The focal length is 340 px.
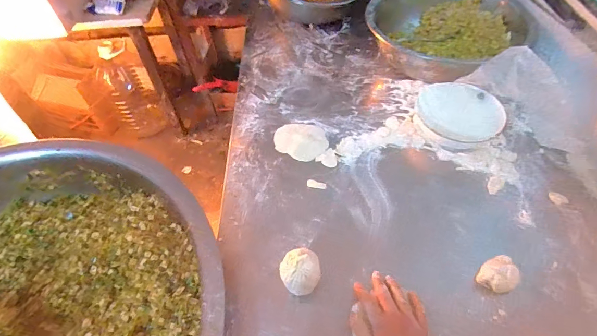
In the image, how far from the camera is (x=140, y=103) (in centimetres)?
184.6

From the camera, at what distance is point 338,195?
2.163ft

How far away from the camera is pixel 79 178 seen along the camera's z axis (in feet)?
2.326

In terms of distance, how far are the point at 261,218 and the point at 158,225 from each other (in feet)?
0.631

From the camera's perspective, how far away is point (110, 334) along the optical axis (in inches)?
22.41

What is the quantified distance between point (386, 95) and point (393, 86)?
4.1 centimetres

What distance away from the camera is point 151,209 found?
667mm

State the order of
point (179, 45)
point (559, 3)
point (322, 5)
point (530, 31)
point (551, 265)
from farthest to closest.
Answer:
point (179, 45), point (322, 5), point (530, 31), point (559, 3), point (551, 265)

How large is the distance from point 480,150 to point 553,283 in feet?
0.910

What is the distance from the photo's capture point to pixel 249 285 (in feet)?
1.830

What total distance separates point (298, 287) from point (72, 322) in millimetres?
392

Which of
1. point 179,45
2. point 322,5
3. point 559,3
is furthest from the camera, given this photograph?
point 179,45

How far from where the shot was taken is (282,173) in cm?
69.5

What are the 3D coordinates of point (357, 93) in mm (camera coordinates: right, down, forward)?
(146, -185, 848)

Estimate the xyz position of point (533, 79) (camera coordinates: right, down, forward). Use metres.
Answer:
(0.477, -0.181, 0.697)

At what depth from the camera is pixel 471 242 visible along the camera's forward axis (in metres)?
0.589

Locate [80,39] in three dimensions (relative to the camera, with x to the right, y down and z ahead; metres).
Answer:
(-1.203, -0.706, 1.889)

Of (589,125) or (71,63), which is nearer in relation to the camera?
(589,125)

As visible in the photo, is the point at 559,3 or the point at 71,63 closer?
the point at 559,3

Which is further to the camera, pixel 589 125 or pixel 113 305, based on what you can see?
pixel 589 125

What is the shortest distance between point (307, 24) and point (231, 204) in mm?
648

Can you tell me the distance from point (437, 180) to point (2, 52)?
2.097 meters

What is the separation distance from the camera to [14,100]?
1.747 m
